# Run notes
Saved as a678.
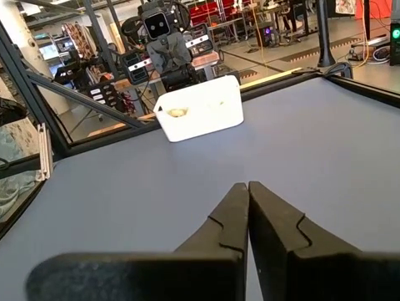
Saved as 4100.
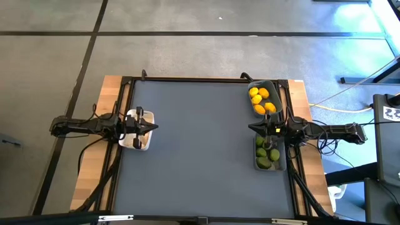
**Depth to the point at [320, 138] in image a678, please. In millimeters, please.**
449 millimetres

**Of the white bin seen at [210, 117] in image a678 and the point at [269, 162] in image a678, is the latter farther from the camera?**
no

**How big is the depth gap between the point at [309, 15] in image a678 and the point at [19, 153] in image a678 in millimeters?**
1636 millimetres

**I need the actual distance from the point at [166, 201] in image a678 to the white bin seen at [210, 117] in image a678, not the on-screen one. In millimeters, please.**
237 millimetres

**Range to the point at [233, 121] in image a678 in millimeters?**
600 millimetres

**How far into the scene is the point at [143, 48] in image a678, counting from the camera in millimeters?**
552 millimetres

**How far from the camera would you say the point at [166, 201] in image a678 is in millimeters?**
426 millimetres

